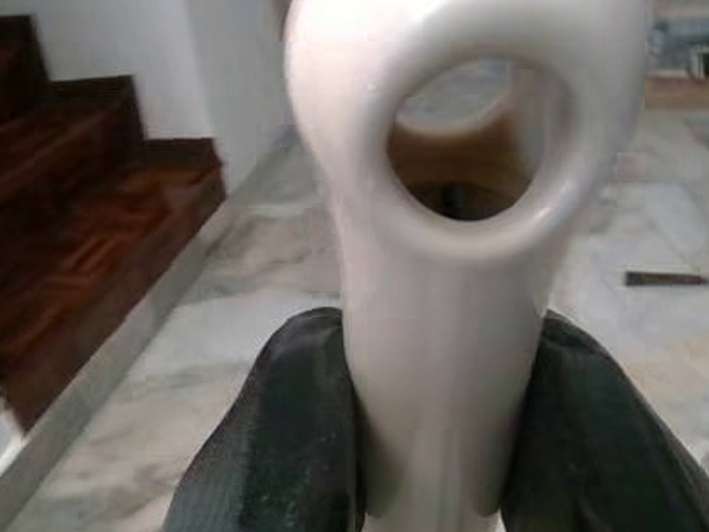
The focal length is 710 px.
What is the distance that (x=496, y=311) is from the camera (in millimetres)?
66

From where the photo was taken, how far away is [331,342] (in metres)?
0.080

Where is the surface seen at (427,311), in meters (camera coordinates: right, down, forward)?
(0.007, 0.004, 0.066)

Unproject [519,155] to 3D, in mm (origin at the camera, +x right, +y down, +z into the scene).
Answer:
(16, -10, 67)

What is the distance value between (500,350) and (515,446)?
0.019 metres

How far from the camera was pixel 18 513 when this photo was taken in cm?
109.0

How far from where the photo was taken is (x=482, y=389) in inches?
2.85

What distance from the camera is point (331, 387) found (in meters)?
0.074

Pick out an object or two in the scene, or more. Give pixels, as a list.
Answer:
- white broom handle [446,222]

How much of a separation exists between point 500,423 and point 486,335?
0.048ft

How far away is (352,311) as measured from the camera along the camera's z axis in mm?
73

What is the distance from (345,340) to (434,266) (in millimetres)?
19

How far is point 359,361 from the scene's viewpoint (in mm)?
74

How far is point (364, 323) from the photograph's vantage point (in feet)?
0.233
